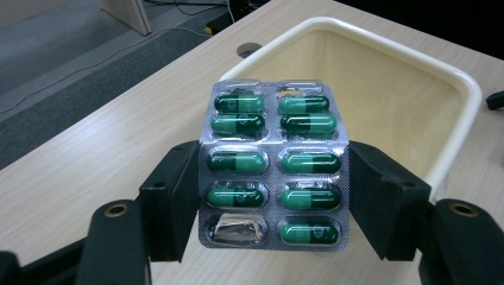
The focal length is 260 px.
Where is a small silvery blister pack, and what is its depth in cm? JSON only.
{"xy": [275, 158], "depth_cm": 9.5}
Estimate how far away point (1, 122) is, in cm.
122.8
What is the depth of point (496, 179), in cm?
31.1
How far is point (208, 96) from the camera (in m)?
0.393
